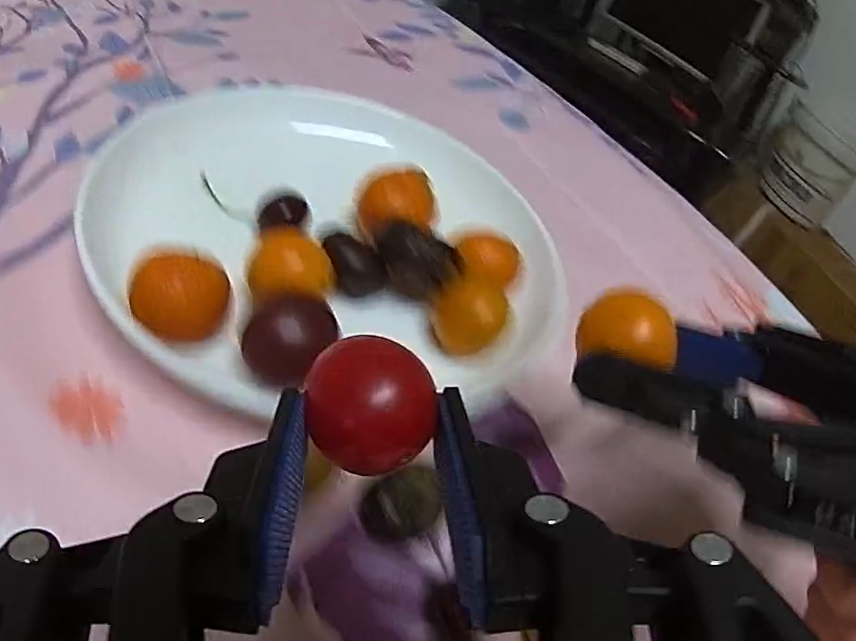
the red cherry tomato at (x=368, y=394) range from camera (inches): 4
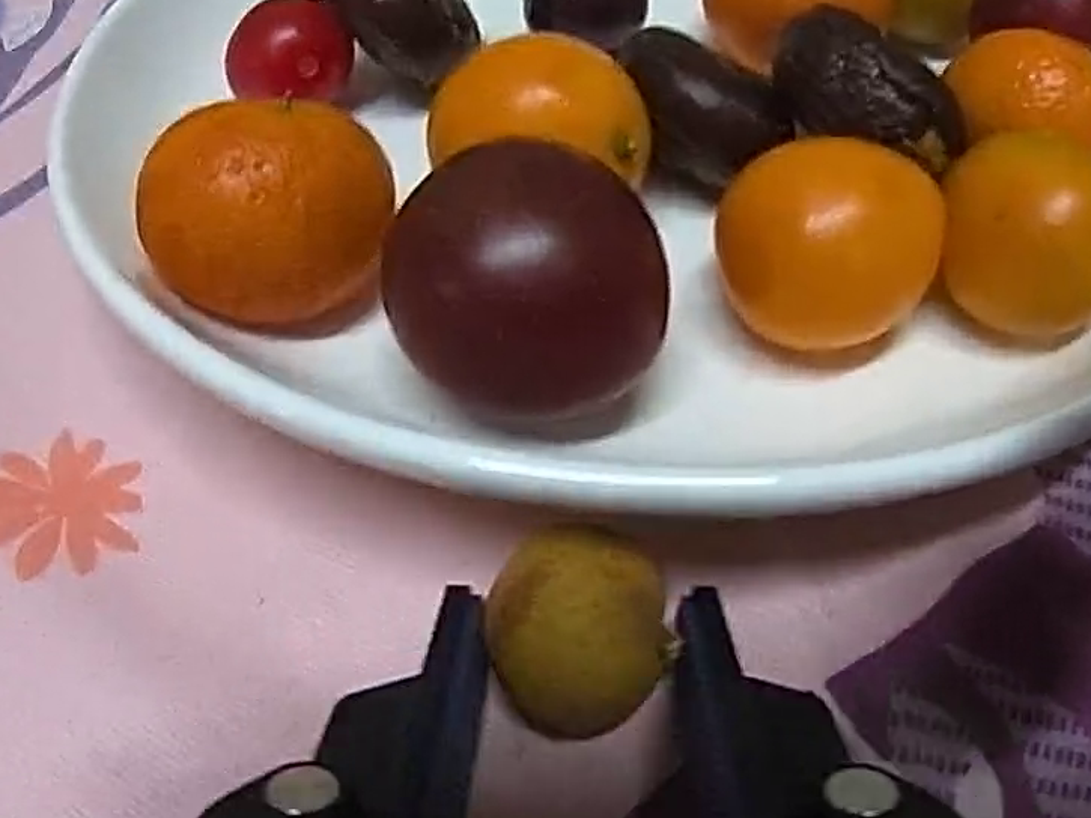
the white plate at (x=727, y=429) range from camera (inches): 6
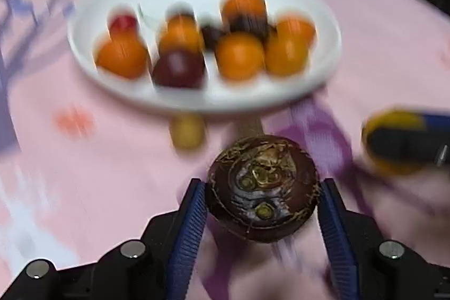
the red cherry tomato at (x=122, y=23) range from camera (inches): 11
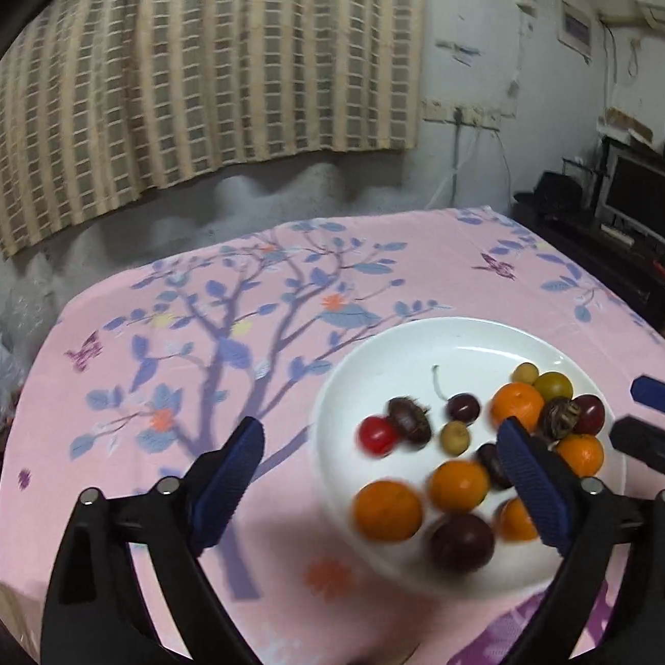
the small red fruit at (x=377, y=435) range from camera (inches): 8
